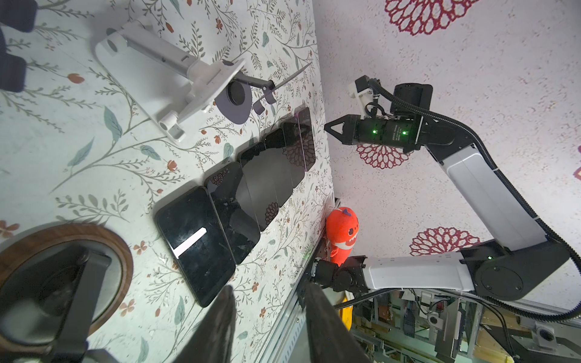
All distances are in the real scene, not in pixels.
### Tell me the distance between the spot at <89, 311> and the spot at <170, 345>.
about 13.9cm

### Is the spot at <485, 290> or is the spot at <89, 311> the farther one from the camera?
the spot at <485, 290>

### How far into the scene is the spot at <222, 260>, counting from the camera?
about 29.7cm

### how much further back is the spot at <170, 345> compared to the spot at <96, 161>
about 6.2cm

